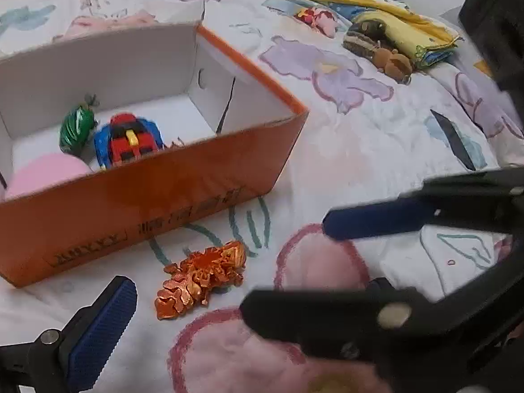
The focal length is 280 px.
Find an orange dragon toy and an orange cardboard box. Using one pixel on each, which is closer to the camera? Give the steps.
Orange dragon toy: at (201, 280), depth ≈ 16.4 cm
Orange cardboard box: at (125, 209), depth ≈ 14.0 cm
Compare the depths: 14.0 < 16.4
Closer: orange cardboard box
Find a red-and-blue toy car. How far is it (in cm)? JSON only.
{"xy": [127, 140], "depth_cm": 18.8}
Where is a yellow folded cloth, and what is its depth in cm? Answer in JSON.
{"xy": [380, 8], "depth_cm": 61.0}
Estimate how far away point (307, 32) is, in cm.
58.3
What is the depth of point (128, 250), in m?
0.175
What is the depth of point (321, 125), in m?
0.309
